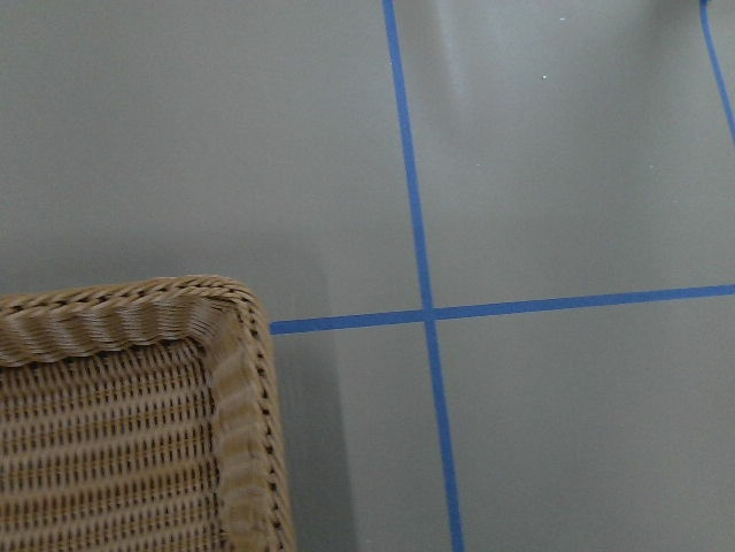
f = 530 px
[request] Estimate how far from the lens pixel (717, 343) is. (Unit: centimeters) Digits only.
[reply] 52.0
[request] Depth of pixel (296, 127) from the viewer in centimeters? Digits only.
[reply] 45.5
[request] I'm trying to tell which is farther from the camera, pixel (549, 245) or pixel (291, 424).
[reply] pixel (549, 245)
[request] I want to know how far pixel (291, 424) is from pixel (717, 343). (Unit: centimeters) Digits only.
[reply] 42.0
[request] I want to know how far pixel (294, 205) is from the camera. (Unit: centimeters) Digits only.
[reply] 43.9
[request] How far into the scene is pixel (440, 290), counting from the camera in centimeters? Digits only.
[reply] 45.5
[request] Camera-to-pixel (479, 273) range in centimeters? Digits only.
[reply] 46.9
